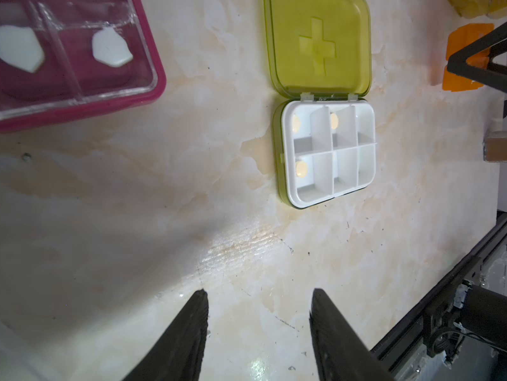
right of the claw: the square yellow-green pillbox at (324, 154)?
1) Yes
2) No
1)
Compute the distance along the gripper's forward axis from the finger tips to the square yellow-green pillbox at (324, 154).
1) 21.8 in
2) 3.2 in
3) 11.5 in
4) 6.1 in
2)
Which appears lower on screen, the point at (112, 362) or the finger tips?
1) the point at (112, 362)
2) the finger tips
1)
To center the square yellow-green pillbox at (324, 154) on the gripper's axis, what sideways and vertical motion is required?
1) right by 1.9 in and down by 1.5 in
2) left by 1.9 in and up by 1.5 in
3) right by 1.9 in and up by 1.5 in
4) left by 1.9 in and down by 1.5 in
3)
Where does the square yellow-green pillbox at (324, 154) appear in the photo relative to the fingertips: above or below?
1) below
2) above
2)
